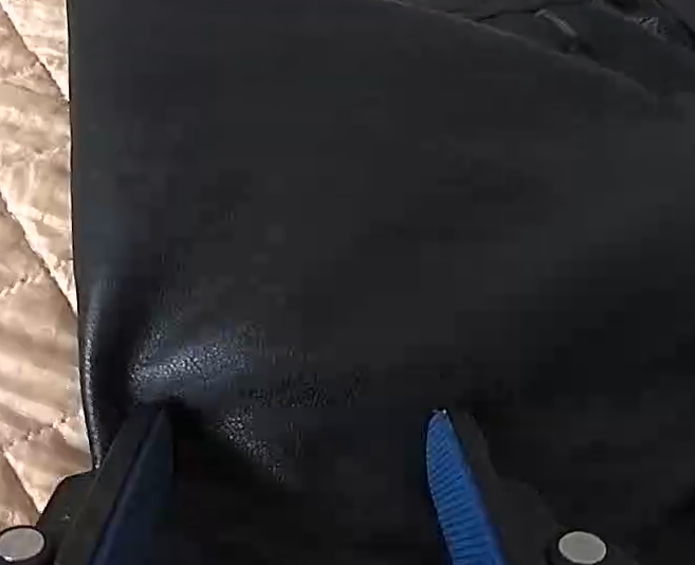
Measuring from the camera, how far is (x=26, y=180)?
0.432ft

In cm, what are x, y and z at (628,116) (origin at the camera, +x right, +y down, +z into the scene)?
(8.3, -4.7, 17.4)

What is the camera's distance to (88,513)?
78 millimetres

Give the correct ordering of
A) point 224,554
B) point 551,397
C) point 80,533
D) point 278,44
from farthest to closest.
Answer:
1. point 278,44
2. point 551,397
3. point 224,554
4. point 80,533

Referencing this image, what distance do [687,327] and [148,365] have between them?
0.393 ft

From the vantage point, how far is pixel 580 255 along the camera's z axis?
0.135 m

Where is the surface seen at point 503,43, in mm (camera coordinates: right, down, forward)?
(45, -66, 171)

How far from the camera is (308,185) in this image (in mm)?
125

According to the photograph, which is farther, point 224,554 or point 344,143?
point 344,143

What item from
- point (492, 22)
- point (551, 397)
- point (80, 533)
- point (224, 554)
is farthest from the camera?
point (492, 22)

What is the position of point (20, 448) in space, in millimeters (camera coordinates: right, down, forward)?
(-56, 30, 101)

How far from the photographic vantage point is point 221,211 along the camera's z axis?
4.66 inches

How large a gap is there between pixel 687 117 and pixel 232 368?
0.169m

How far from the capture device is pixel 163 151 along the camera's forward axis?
12.3 cm

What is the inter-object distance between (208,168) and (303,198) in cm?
1.9

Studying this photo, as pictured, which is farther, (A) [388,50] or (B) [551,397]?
(A) [388,50]

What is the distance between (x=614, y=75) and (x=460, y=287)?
0.109 meters

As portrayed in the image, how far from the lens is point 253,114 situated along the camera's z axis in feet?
0.433

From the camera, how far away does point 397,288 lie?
0.390 feet

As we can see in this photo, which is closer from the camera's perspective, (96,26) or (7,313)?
(7,313)

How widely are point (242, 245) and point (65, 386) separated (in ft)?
0.138

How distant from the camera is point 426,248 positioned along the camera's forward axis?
0.125 metres

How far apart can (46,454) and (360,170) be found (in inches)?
3.20
